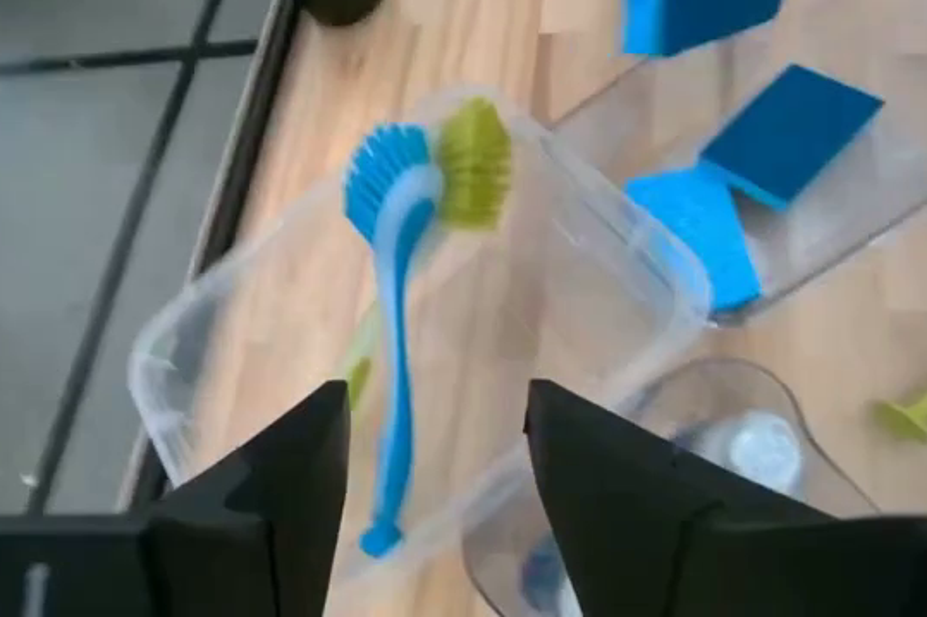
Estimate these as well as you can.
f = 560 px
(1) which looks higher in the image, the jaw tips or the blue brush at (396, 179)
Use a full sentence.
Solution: In the image, the blue brush at (396, 179) appears higher than the jaw tips.
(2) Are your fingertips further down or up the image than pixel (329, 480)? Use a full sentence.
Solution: The fingertips are further up in the image.
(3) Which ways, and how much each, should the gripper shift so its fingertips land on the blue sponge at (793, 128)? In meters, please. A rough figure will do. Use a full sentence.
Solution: The arm brings its fingertips to the blue sponge at (793, 128) by translating the gripper 0.26 m right, 0.05 m up and 0.29 m forward.
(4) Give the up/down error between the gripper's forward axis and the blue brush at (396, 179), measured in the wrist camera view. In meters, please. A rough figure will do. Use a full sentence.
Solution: In the gripper's frame, the blue brush at (396, 179)'s up/down displacement from the approach line is 0.02 m up.
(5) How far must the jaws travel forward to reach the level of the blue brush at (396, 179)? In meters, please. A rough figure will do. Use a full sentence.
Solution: The approach depth from the fingertips to the blue brush at (396, 179) is about 0.19 m.
